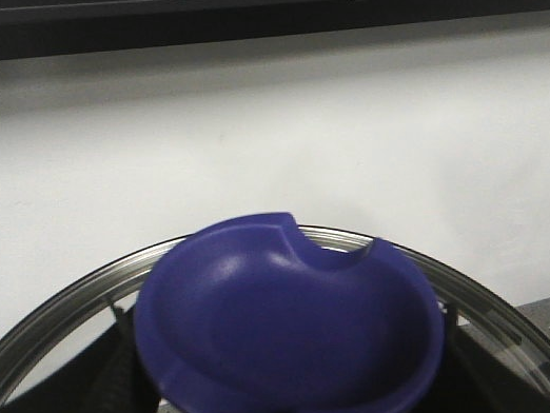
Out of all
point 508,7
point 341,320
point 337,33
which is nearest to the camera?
point 341,320

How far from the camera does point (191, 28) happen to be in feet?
0.82

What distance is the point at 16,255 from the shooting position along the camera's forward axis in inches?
13.71

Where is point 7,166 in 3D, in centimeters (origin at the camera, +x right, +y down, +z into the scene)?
(-16.1, -2.4, 31.9)

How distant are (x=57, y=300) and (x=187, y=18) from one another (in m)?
0.14

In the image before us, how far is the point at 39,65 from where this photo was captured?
298 millimetres

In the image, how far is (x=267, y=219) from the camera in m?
0.12

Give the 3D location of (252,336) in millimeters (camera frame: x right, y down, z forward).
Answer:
(-5, 26, 106)

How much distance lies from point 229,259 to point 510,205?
1.360 feet

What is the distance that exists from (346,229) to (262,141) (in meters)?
0.11

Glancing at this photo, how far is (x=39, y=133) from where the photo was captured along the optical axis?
316 millimetres

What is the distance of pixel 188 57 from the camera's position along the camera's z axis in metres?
0.32

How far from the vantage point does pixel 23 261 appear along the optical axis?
352 mm

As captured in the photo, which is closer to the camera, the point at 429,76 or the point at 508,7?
the point at 508,7

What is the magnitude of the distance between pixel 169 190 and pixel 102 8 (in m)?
0.15

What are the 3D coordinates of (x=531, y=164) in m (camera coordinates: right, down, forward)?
(0.224, -0.036, 0.450)

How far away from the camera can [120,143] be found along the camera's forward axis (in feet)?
1.10

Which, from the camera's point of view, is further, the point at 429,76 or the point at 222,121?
the point at 429,76

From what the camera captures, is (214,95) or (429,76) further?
(429,76)

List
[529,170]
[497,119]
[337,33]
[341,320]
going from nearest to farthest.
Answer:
[341,320], [337,33], [497,119], [529,170]

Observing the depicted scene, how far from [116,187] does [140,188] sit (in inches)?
0.61

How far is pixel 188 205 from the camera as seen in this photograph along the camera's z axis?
0.37m

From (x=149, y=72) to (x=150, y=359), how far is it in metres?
0.26
